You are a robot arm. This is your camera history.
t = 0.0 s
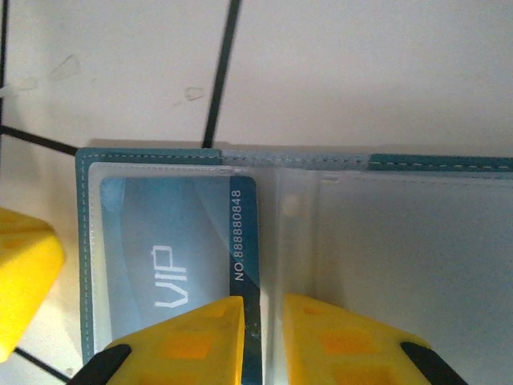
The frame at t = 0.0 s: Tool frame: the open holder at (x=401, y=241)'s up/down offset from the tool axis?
Up by 24 millimeters.
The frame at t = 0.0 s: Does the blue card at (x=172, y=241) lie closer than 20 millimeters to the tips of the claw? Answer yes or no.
No.
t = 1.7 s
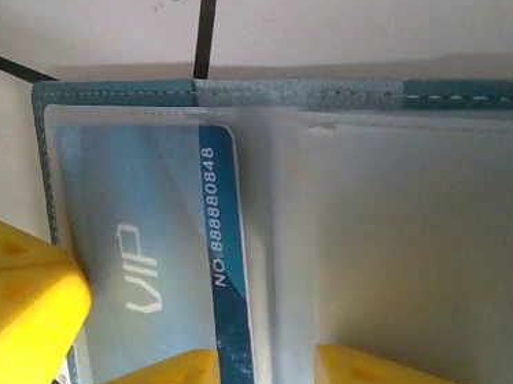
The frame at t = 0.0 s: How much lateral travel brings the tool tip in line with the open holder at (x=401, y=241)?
Right by 37 millimeters.
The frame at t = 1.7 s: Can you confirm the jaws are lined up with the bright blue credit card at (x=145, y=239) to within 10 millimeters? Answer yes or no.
No.
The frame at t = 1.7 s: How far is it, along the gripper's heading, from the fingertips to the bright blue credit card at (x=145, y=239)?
30 millimeters.
